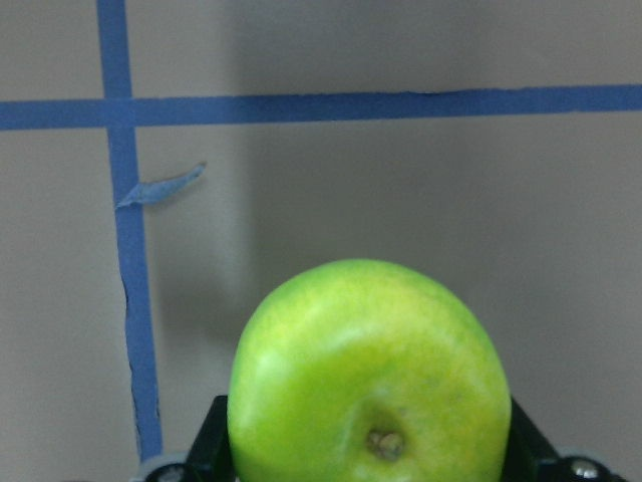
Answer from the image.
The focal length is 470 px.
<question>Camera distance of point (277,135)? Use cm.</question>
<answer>16.9 cm</answer>
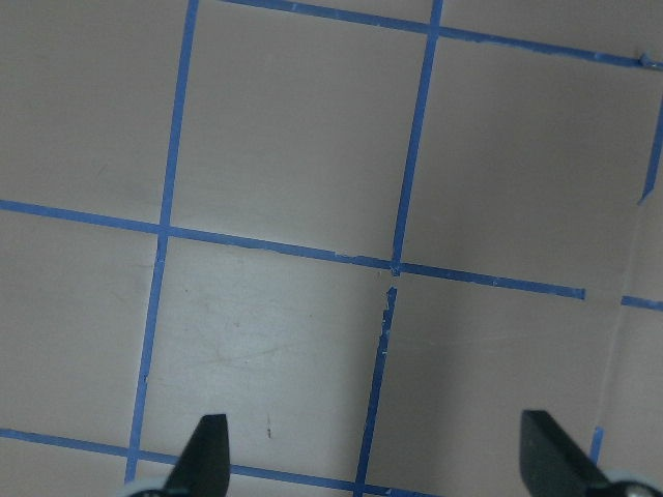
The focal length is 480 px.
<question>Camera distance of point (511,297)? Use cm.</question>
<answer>49.4 cm</answer>
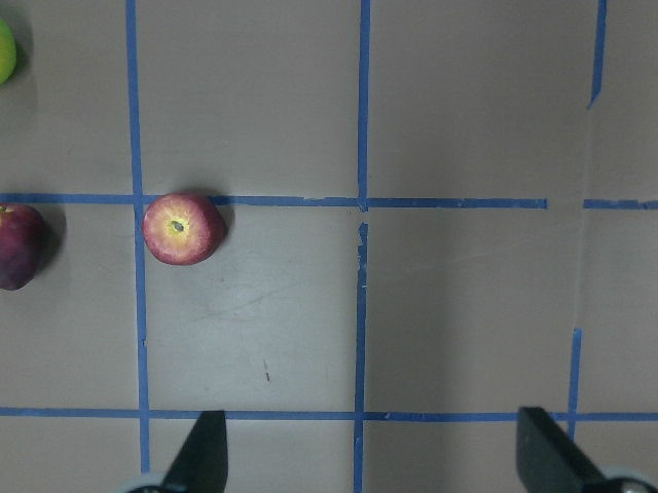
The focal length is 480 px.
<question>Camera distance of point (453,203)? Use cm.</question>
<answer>50.8 cm</answer>
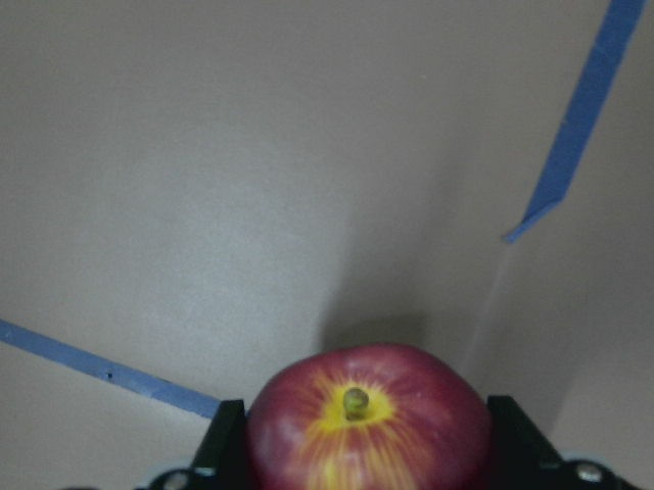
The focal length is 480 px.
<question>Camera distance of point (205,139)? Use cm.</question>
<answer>17.1 cm</answer>
